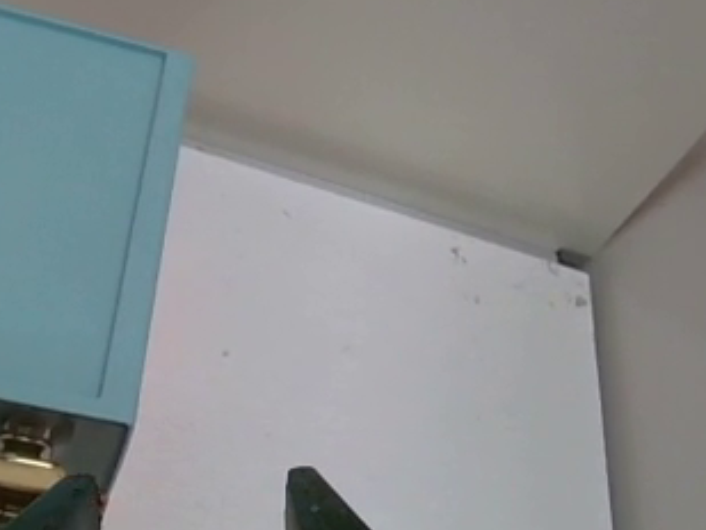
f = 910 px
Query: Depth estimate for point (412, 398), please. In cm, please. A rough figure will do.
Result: 59 centimetres
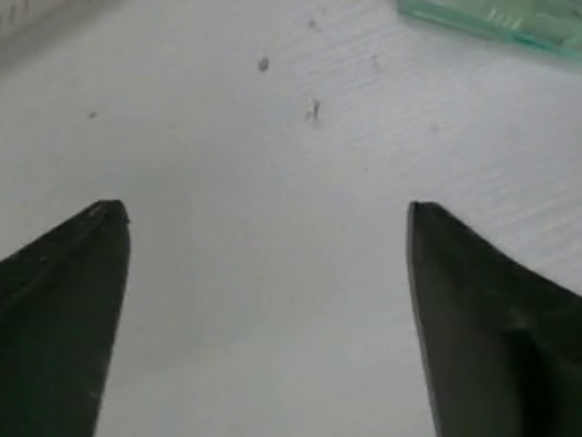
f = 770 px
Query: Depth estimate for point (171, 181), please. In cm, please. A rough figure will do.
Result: 29 centimetres
